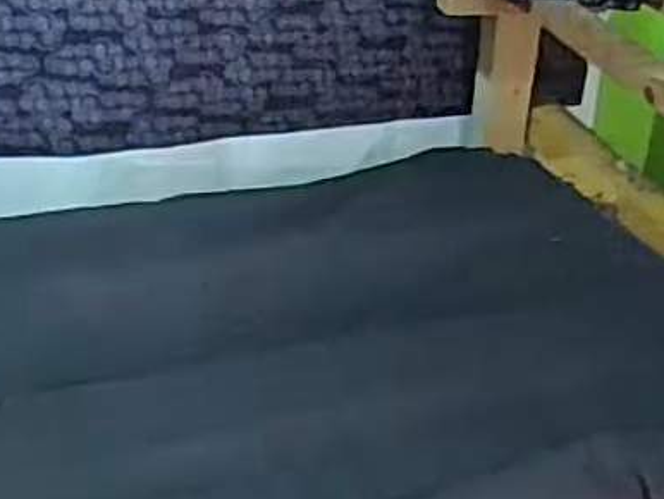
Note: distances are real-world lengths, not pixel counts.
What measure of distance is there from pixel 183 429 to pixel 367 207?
0.950 ft

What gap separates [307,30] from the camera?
1.131 meters

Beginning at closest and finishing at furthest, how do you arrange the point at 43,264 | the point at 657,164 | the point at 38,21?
the point at 43,264 < the point at 38,21 < the point at 657,164

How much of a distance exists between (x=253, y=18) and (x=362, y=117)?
190mm

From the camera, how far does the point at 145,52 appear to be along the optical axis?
1080 mm

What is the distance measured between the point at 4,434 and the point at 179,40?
1.622 ft

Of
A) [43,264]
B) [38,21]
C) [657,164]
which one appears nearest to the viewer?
[43,264]

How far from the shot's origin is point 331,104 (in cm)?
119.3

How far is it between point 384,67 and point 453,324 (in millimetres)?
399

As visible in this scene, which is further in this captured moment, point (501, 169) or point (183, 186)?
point (183, 186)

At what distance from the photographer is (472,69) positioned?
4.029ft

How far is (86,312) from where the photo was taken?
93.5 cm

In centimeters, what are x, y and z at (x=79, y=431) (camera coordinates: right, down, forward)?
(-17.2, 12.3, 74.2)

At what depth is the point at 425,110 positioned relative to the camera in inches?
48.86

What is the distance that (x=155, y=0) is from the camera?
1.053m

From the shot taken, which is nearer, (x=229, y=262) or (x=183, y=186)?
(x=229, y=262)

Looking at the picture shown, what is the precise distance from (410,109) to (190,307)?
42.1 centimetres

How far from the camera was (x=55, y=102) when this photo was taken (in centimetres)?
108.3

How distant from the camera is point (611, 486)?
2.289ft

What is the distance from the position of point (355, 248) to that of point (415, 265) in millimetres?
57

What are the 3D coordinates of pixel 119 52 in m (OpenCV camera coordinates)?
(-0.221, -0.206, 1.073)

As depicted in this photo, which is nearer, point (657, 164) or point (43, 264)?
point (43, 264)

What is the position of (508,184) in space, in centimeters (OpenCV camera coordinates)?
(16.2, -5.9, 93.2)
